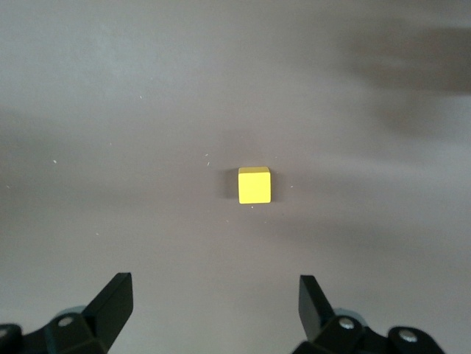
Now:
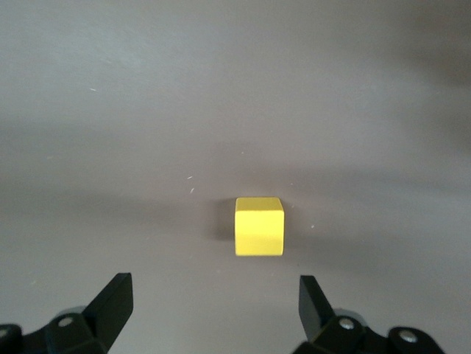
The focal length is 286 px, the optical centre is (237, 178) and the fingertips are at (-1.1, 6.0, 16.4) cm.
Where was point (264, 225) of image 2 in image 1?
[257, 182]
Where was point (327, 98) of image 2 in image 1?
[297, 98]
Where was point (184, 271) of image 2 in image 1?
[203, 221]
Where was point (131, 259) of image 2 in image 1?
[157, 223]
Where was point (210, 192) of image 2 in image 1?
[221, 165]
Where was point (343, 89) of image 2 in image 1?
[307, 91]
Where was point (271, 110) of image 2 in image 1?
[259, 106]
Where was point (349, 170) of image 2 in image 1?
[316, 147]
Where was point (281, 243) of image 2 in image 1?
[269, 194]
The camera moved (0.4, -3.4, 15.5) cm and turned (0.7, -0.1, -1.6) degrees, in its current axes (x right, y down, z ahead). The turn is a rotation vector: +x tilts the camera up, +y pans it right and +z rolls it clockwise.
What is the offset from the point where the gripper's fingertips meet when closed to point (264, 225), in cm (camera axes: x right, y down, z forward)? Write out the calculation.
Match in image 1: (257, 182)
Lens distortion: small
With the camera's turn undone = (257, 182) rotated by (-0.7, 0.1, 1.6) degrees = (257, 186)
Shift in y = 186 - 225 = -39 px
Pixels from centre = 186 - 178 = 8 px
Depth = (focal length * move down - pixels from centre * move ahead) / shift = (286 * (-3.4) - 8 * 15.5) / (-39) = (-972.4 - 124) / (-39) = -1096.4 / (-39) = 28.1 cm
Right of the camera = (x - centre x) * depth / focal length = (264 - 237) * 28.1 / 286 = 2.7 cm
Down from the camera = (y - centre y) * depth / focal length = (225 - 178) * 28.1 / 286 = 4.6 cm
From the fingertips = (right, down, depth) - fingertips = (2.7, 4.6, 28.1) - (-1.1, 6.0, 16.4) = (3.8, -1.4, 11.7) cm
Between the fingers? no
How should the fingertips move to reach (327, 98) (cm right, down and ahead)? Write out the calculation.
Match in image 1: (297, 98)
Lens distortion: small
With the camera's turn undone = (297, 98) rotated by (-0.7, 0.1, 1.6) degrees = (299, 103)
Shift in x = 299 - 327 = -28 px
Pixels from centre = 299 - 237 = 62 px
Depth = (focal length * move right - pixels from centre * move ahead) / shift = (286 * 0.4 - 62 * 15.5) / (-28) = (114.4 - 961) / (-28) = -846.6 / (-28) = 30.2 cm
Right of the camera = (x - centre x) * depth / focal length = (327 - 237) * 30.2 / 286 = 9.5 cm
Down from the camera = (y - centre y) * depth / focal length = (98 - 178) * 30.2 / 286 = -8.4 cm
From the fingertips = (right, down, depth) - fingertips = (9.5, -8.4, 30.2) - (-1.1, 6.0, 16.4) = (10.6, -14.4, 13.8) cm
Between the fingers? no
